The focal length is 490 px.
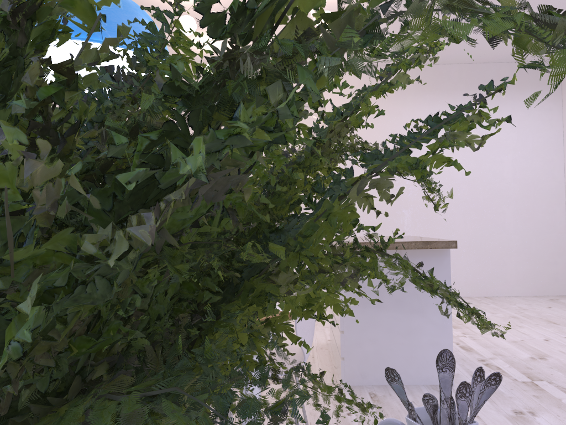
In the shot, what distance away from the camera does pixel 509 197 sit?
241 inches

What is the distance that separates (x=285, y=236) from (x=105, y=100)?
0.11 metres

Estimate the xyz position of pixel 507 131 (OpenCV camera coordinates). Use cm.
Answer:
(282, -101, 614)

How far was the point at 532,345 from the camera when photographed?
3719mm

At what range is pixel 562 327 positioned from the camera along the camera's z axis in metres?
4.31

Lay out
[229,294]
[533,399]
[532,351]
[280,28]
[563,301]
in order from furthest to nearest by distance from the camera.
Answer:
[563,301]
[280,28]
[532,351]
[533,399]
[229,294]

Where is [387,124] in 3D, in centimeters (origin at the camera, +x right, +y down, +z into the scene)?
(132, -111, 619)

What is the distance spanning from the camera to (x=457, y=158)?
20.2 ft

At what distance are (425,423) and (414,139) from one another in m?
0.43

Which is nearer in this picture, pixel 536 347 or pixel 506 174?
pixel 536 347

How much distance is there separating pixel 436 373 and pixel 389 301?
1.64ft

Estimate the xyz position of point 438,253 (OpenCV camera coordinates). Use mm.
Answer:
(912, 241, 2874)

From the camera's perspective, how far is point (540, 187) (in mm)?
6113

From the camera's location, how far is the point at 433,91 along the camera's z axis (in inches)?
244

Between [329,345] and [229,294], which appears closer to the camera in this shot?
[229,294]

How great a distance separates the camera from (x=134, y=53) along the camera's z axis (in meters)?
0.25

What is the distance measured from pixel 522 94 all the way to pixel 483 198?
1.39 metres

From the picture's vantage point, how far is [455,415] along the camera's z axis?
0.49 metres

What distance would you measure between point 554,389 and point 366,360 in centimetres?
104

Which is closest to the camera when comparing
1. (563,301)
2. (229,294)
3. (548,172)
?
(229,294)

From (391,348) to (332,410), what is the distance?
577 mm

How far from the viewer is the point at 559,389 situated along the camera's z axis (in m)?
2.74

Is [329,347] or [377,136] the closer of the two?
[329,347]
